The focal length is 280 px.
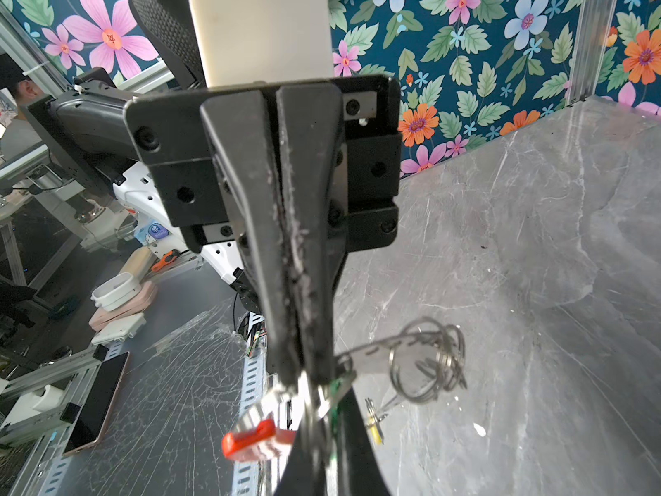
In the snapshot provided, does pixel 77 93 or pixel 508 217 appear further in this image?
pixel 508 217

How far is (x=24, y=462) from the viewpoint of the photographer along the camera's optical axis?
53.4cm

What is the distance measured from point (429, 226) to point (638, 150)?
366mm

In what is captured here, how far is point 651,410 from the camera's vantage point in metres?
0.278

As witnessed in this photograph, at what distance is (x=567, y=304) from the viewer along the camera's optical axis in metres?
0.366

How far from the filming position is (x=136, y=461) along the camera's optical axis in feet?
1.471

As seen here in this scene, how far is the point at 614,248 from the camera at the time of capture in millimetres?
388

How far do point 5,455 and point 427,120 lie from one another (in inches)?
43.96

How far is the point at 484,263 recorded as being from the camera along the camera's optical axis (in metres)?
0.448

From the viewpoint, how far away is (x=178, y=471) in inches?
16.25

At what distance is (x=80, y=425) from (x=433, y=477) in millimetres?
623

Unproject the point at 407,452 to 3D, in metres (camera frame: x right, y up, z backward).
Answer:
(0.089, -0.222, -0.331)

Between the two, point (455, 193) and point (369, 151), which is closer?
point (369, 151)

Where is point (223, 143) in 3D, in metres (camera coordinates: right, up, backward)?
(-0.029, 0.027, -0.075)

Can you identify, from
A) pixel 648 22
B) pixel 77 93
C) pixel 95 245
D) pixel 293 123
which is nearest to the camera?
pixel 293 123

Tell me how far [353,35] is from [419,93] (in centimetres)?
18.9

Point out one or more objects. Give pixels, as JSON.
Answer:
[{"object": "red sleeve", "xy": [257, 438]}, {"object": "green key", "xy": [336, 387]}]

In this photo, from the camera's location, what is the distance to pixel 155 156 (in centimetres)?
9.6
